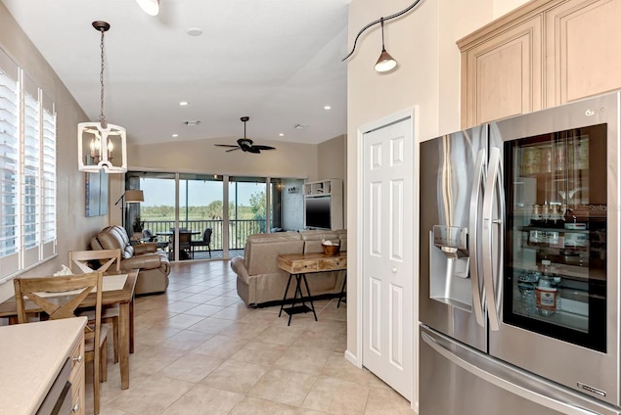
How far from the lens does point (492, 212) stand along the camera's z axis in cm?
155

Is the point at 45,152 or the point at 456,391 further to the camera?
the point at 45,152

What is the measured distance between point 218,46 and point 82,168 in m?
1.69

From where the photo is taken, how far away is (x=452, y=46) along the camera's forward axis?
2.11 metres

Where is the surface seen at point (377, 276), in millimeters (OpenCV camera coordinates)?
(531, 544, 2745)

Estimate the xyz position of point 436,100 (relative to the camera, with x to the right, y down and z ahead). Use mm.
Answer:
(796, -675, 2199)

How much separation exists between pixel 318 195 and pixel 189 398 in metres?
6.43

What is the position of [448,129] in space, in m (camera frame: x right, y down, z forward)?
(0.84, -0.47, 2.13)

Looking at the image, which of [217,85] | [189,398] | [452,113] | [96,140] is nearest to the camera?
[452,113]

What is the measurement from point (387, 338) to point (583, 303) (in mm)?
1554

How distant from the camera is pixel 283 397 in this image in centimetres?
251

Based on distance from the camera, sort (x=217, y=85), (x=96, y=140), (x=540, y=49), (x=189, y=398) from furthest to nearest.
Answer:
(x=217, y=85)
(x=96, y=140)
(x=189, y=398)
(x=540, y=49)

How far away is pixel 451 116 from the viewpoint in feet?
6.91

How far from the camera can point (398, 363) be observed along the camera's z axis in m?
2.51

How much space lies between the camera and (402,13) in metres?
2.34

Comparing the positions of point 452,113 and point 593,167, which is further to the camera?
point 452,113

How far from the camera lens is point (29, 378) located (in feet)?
3.40

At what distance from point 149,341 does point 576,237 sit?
12.0 ft

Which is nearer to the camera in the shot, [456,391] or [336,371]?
[456,391]

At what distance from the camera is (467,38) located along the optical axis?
6.41 feet

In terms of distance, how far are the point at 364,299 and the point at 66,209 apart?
361cm

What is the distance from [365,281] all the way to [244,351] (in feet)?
4.46

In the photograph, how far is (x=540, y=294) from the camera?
1404mm
